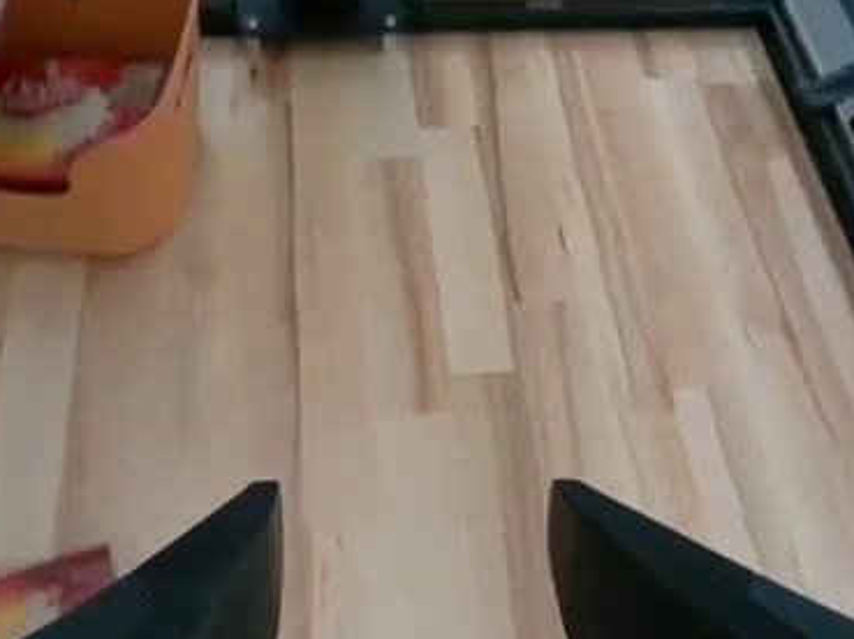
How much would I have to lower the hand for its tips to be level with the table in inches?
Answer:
~12.3 inches.
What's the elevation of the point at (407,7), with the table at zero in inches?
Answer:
~0.8 inches.
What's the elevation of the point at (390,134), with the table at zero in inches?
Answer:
~0.0 inches.
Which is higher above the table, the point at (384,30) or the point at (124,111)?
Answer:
The point at (124,111).
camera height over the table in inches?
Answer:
~16.5 inches.
